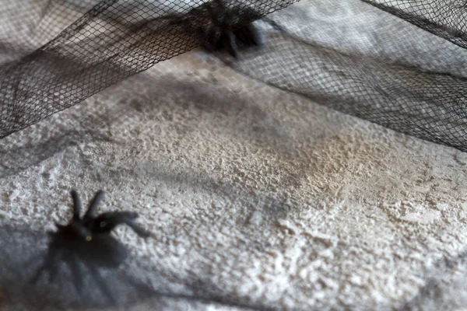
(1) What distance separates the fake spider on web near [88, 245] from the camera? Use a full sentence.
Solution: The depth of the fake spider on web near [88, 245] is 0.274 m.
(2) Now determine: the point at [271, 45] or the point at [117, 256], which is farther from the camera? Use a full sentence.
Solution: In terms of distance to the camera, between the point at [271, 45] and the point at [117, 256] the larger belongs to the point at [271, 45].
(3) What is the distance between the camera and the point at [296, 195]? Use a full sentence.
Solution: The distance between the camera and the point at [296, 195] comes out to 0.296 m.
(4) I'm checking: the point at [246, 36] further than 0.6 m from the camera? (yes/no)
Solution: no
(5) Please compute the straight-line distance between the point at [296, 195] and the fake spider on web near [88, 245]. Use a full sentence.
Solution: The point at [296, 195] and the fake spider on web near [88, 245] sit about 0.077 m from each other.
(6) Please estimate how far the point at [271, 45] lies from the point at [246, 36]. Use a full sentence.
Solution: Between the point at [271, 45] and the point at [246, 36], the distance is 0.012 m.
